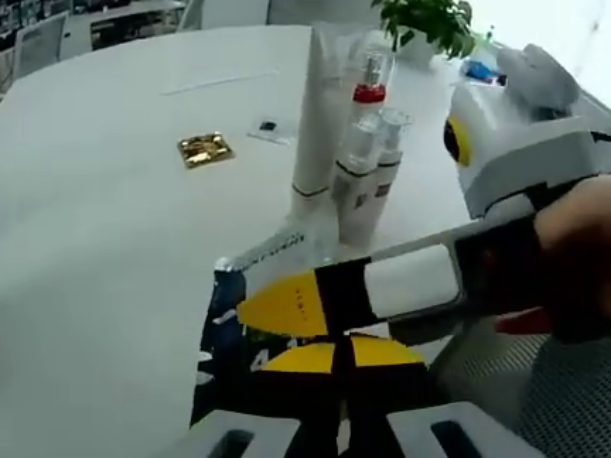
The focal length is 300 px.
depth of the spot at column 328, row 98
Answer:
21.0 centimeters.
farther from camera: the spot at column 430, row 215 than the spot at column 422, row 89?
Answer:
No.
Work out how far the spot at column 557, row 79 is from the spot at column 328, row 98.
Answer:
16.1 centimeters.
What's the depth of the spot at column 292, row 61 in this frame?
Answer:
68.0 centimeters.
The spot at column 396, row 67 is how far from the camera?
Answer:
80.3 centimeters.
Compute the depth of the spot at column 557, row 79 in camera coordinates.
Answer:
8.3 centimeters.
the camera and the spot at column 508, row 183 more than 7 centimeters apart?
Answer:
Yes.
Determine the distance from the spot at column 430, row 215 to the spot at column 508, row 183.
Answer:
24.1 centimeters.
